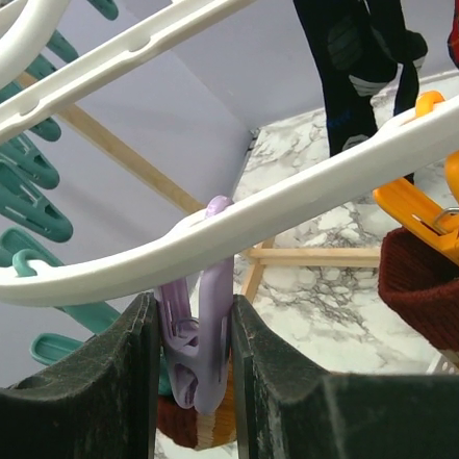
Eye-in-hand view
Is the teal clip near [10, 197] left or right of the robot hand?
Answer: Left.
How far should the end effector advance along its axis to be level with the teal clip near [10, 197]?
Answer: 82 mm.
